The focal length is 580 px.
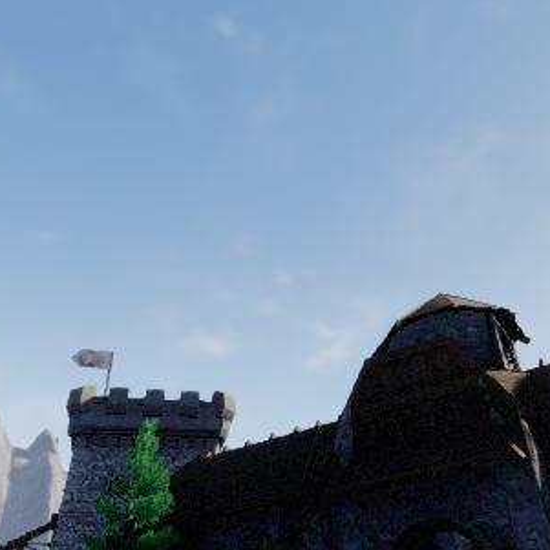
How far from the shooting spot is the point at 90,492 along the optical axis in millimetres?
42432

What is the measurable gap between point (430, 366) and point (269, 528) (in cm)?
924

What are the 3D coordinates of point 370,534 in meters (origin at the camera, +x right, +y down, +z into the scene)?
(2.92, 7.62, 18.06)

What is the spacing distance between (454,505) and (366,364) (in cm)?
533

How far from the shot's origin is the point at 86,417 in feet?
146

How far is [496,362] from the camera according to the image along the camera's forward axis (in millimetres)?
22331

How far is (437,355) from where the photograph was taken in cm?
1928

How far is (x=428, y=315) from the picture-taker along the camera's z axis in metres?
23.7

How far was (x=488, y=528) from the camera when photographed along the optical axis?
16157 millimetres

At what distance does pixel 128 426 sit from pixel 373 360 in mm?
28665

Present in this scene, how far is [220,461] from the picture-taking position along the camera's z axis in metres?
28.1

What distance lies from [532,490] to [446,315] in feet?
28.4

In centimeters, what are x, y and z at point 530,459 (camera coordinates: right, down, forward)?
(712, 510, 1619)

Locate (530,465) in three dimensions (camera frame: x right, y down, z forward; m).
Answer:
(7.09, 5.23, 16.13)

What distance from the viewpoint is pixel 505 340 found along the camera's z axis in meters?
24.8

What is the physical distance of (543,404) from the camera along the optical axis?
65.1 feet

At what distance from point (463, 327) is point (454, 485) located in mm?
7429

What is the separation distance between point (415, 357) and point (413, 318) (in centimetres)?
441
